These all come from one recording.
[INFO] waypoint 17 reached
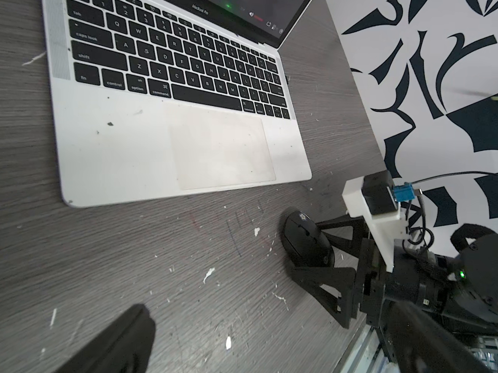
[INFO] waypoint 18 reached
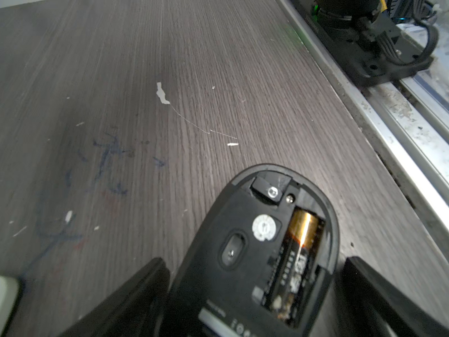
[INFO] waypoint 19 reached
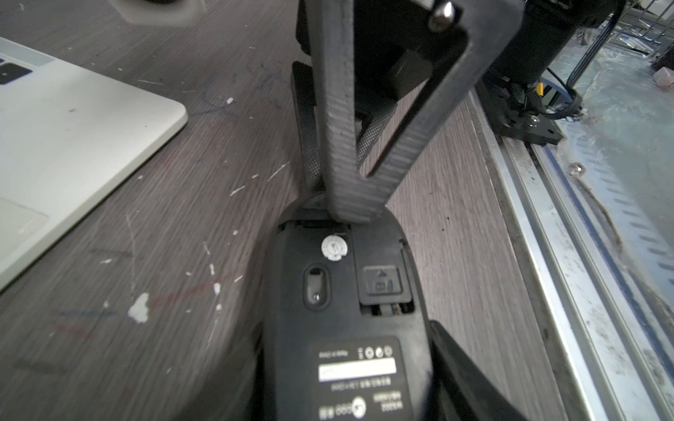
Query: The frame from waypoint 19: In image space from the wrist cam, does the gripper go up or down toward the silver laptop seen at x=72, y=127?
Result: Up, in the camera frame.
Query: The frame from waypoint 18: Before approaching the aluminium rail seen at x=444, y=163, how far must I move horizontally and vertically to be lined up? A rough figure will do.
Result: Just 13 centimeters right and 3 centimeters up.
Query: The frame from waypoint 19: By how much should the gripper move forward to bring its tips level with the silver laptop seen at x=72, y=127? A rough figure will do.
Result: That'd be 7 centimeters.
